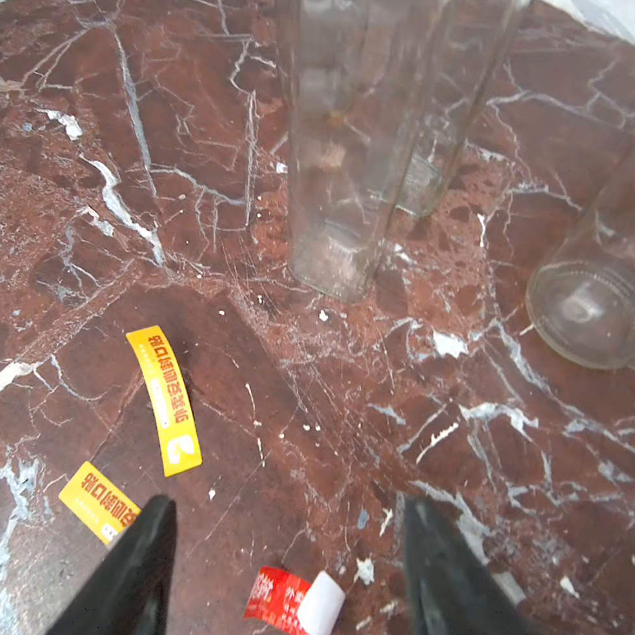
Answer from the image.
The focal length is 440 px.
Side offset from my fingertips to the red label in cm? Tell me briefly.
It comes to 0.6 cm left.
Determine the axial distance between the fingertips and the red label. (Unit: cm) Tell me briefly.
Looks like 5.6 cm.
